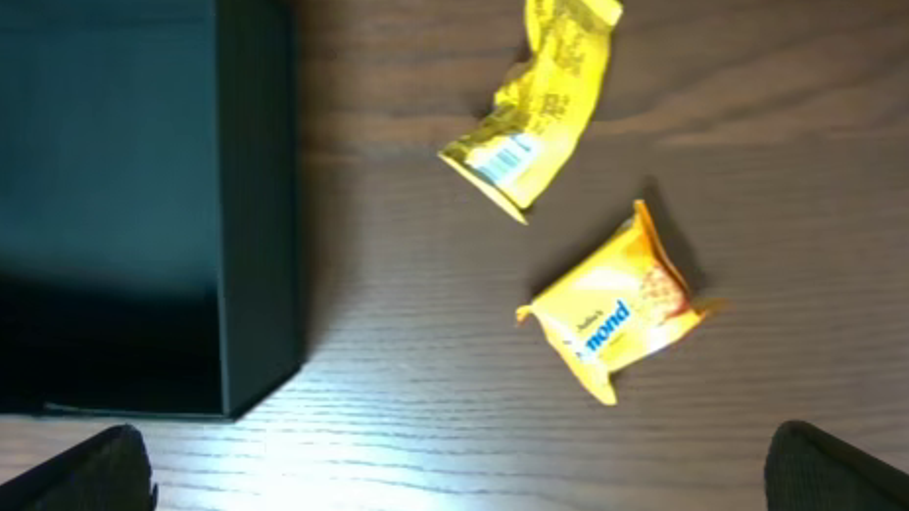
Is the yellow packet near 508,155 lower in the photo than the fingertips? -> No
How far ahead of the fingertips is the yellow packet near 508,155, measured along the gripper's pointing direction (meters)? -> Roughly 0.187 m
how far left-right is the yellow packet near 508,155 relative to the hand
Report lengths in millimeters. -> Right: 24 mm
